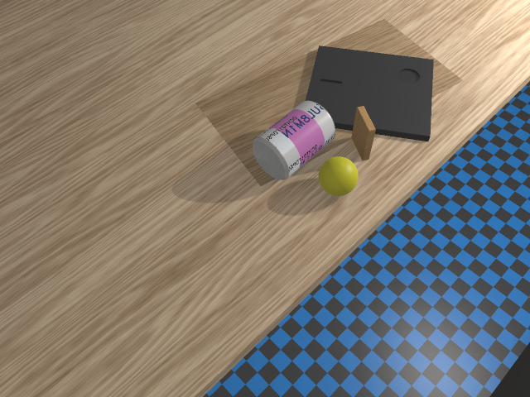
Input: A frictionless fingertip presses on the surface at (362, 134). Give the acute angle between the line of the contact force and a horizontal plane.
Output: 0°
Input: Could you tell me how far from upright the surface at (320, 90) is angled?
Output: 90°
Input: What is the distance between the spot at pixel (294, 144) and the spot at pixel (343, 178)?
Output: 8.3 centimetres
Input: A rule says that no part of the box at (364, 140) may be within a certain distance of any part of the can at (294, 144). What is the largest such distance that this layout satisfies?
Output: 3.4 centimetres
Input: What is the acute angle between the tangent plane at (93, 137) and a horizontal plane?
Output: 0°
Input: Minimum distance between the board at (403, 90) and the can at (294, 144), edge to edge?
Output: 1.0 centimetres
